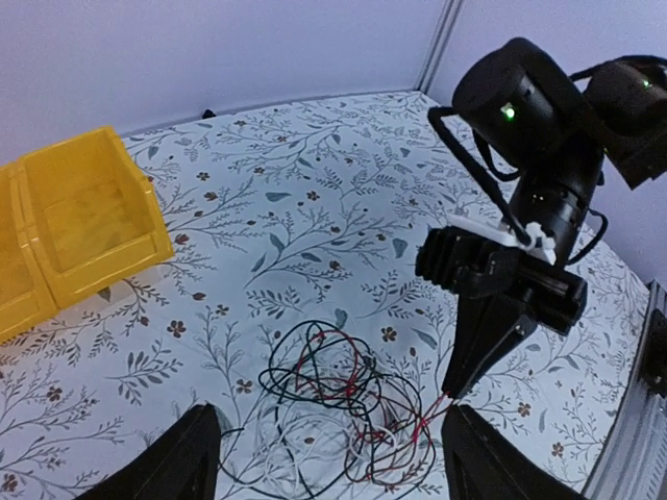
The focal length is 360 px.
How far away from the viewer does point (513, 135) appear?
184 mm

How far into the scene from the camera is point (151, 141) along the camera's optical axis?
1.479 feet

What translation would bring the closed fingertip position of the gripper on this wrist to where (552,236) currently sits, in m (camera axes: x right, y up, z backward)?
(0.140, 0.057, -0.100)

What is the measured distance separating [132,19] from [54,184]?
24.2cm

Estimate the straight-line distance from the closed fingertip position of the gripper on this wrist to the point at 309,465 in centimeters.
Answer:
18.7

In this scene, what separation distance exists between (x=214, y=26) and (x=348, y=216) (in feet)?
1.152

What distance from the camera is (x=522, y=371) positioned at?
0.334 m

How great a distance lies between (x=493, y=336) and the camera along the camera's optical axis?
196 mm

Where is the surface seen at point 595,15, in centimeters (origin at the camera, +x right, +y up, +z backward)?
(52.1, 45.3, -45.9)

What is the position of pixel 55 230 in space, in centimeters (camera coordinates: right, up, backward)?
(-30.4, 1.6, -31.3)

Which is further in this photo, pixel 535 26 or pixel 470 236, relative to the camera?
pixel 535 26

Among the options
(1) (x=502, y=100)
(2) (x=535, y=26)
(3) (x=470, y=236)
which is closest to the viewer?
(3) (x=470, y=236)

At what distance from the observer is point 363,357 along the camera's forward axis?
1.023 feet

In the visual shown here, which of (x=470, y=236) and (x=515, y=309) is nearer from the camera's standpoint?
(x=470, y=236)

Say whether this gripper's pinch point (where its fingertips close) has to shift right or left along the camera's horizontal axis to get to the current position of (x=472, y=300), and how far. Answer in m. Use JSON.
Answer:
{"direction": "right", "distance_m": 0.088}

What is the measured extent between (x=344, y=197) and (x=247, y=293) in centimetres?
19.2

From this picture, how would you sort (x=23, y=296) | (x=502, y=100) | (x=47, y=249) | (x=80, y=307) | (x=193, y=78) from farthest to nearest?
(x=193, y=78), (x=80, y=307), (x=47, y=249), (x=23, y=296), (x=502, y=100)

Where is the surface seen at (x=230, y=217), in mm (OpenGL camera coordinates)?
(-112, 32, -390)

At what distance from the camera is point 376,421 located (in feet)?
0.897

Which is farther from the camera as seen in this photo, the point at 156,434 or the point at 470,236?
the point at 156,434

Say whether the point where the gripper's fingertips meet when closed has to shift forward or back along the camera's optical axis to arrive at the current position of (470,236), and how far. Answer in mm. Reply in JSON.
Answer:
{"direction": "forward", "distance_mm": 49}

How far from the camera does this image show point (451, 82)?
78.9 cm

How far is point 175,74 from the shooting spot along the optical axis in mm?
464

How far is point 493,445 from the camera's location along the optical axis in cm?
6.7

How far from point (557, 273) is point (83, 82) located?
565 millimetres

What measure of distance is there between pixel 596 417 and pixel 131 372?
1.625 ft

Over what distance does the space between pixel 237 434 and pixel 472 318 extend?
19.3 cm
